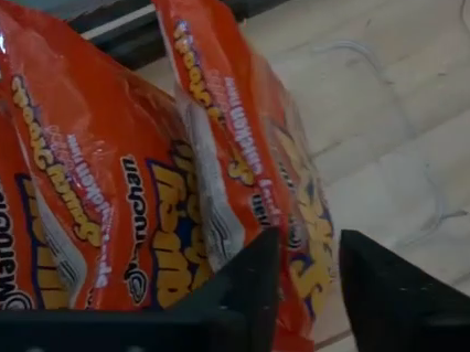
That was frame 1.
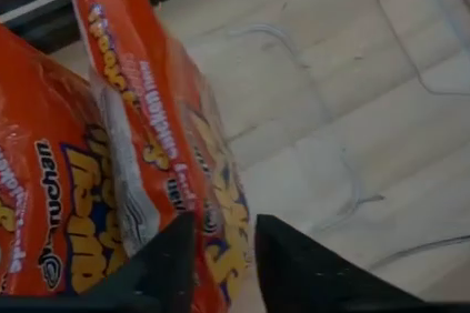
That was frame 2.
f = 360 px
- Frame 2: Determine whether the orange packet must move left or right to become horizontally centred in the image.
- Right.
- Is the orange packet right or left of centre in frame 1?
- Left.
